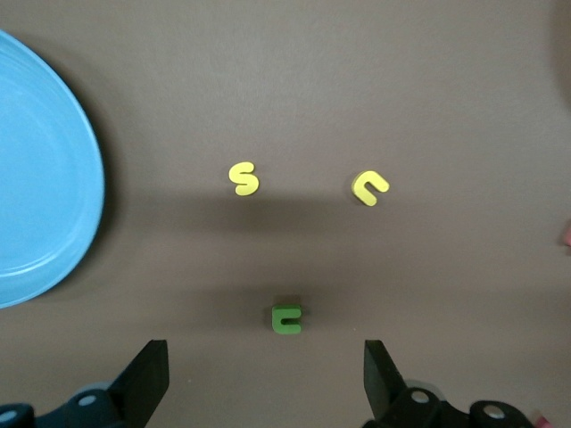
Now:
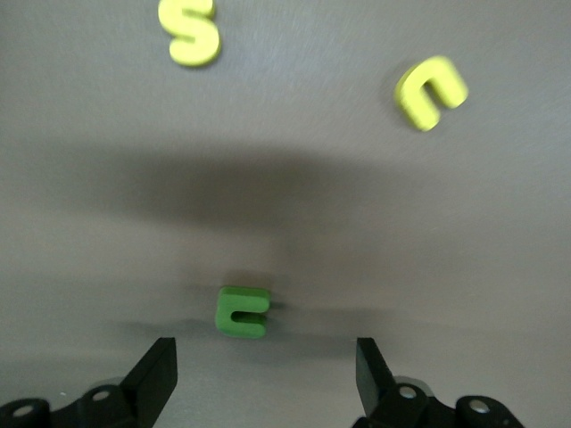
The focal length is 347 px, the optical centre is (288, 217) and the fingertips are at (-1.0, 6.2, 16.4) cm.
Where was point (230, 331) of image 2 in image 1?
[281, 330]
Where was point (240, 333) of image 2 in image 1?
[287, 331]
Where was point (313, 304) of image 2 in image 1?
[327, 310]
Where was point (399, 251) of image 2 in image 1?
[372, 271]
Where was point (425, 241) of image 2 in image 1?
[385, 263]
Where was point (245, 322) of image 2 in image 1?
[289, 324]
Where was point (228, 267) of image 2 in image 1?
[275, 294]
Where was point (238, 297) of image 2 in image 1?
[283, 310]
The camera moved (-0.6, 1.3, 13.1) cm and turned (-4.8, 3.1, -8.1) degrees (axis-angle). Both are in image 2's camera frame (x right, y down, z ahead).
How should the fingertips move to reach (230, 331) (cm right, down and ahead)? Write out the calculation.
In image 1: (281, 330)
Lens distortion: small
With the camera's turn undone = (281, 330) rotated by (4.8, -3.1, 8.1) degrees = (249, 296)
Disparity in y = 296 − 331 = -35 px
Pixels from centre = 296 − 217 = 79 px
Depth = (focal length × move down − pixels from centre × move ahead) / disparity = (347 × 1.3 − 79 × 13.1) / (-35) = (451.1 − 1034.9) / (-35) = -583.8 / (-35) = 16.7 cm
Right of the camera = (x − centre x) × depth / focal length = (230 − 288) × 16.7 / 347 = -2.8 cm
Down from the camera = (y − centre y) × depth / focal length = (331 − 217) × 16.7 / 347 = 5.5 cm
From the fingertips = (right, down, depth) − fingertips = (-2.8, 5.5, 16.7) − (-1.0, 6.2, 16.4) = (-1.8, -0.7, 0.3) cm
Between the fingers? yes
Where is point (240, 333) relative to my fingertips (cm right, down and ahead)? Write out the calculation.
In image 1: (287, 331)
Lens distortion: small
With the camera's turn undone = (287, 331) rotated by (4.8, -3.1, 8.1) degrees = (255, 297)
Disparity in y = 297 − 333 = -36 px
Pixels from centre = 297 − 217 = 80 px
Depth = (focal length × move down − pixels from centre × move ahead) / disparity = (347 × 1.3 − 80 × 13.1) / (-36) = (451.1 − 1048) / (-36) = -596.9 / (-36) = 16.6 cm
Right of the camera = (x − centre x) × depth / focal length = (240 − 288) × 16.6 / 347 = -2.3 cm
Down from the camera = (y − centre y) × depth / focal length = (333 − 217) × 16.6 / 347 = 5.5 cm
From the fingertips = (right, down, depth) − fingertips = (-2.3, 5.5, 16.6) − (-1.0, 6.2, 16.4) = (-1.3, -0.7, 0.2) cm
Between the fingers? yes
